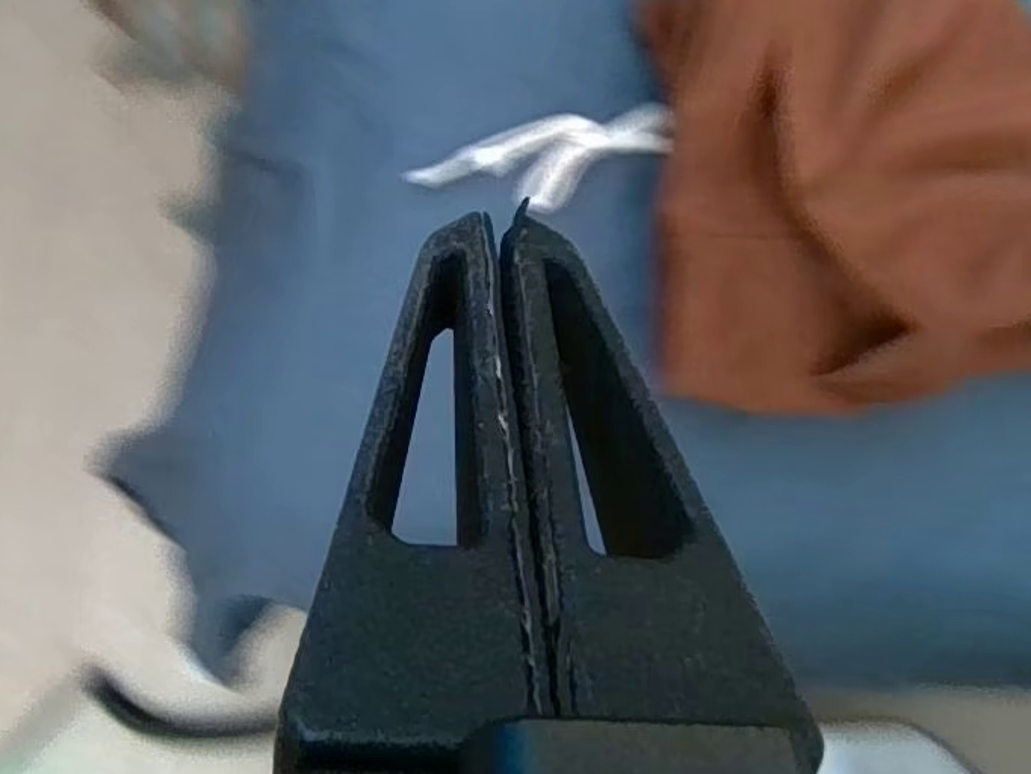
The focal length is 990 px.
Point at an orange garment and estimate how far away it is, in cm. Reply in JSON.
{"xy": [915, 247], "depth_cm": 47.0}
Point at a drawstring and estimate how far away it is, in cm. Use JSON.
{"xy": [566, 141], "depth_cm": 54.1}
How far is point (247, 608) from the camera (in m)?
0.56
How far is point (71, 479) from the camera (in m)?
1.05
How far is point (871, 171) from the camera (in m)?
0.49
